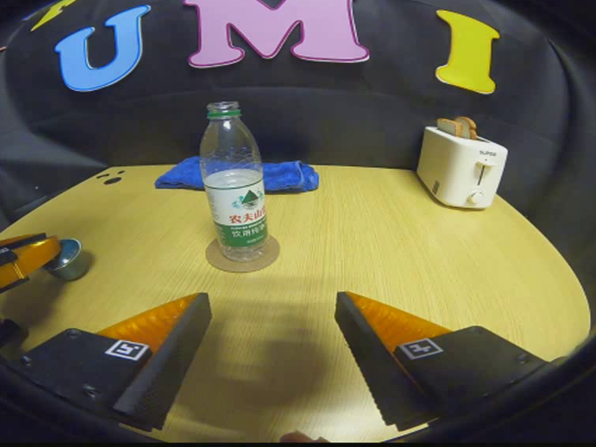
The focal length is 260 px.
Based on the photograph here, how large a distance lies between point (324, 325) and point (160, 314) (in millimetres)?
153

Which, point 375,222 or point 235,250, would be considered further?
point 375,222

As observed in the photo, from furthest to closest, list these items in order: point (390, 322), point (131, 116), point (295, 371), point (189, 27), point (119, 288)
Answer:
point (131, 116), point (189, 27), point (119, 288), point (295, 371), point (390, 322)

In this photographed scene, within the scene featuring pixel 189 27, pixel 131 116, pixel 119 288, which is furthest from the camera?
pixel 131 116

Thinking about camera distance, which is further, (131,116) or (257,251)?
(131,116)

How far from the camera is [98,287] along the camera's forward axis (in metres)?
0.222

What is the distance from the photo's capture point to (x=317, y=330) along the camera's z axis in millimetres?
207

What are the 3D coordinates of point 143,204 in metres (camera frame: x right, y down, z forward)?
(-0.291, -0.038, 0.409)

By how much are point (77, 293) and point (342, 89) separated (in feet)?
1.846

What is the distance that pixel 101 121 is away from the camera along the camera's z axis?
0.436 meters

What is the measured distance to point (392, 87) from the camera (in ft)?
1.274

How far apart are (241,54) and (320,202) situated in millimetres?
355

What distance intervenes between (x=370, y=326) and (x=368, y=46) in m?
0.483

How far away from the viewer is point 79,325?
169 mm

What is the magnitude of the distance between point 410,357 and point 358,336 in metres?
0.039

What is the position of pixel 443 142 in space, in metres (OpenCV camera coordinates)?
(0.279, -0.166, 0.392)

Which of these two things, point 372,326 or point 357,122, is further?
point 357,122

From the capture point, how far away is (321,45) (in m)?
0.343

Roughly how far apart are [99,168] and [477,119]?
3.302 ft

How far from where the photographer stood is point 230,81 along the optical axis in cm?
41.0

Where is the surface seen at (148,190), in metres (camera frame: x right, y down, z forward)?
(-0.319, -0.078, 0.463)

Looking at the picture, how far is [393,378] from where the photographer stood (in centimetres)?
6.9

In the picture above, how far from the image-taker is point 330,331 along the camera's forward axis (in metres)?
0.205
